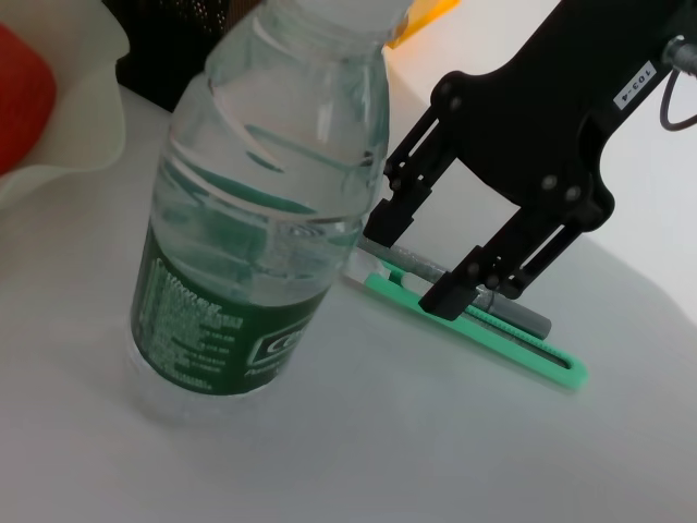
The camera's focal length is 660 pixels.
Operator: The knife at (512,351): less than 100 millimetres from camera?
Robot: No.
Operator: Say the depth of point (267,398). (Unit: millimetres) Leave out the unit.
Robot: 259
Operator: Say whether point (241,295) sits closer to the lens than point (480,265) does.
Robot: Yes.
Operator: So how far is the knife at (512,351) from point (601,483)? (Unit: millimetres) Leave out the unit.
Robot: 67
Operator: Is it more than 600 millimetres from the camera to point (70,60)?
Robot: No.
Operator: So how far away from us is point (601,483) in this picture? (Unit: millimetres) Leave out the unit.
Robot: 291
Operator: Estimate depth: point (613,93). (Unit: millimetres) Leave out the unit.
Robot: 218
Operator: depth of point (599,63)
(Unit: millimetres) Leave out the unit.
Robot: 216
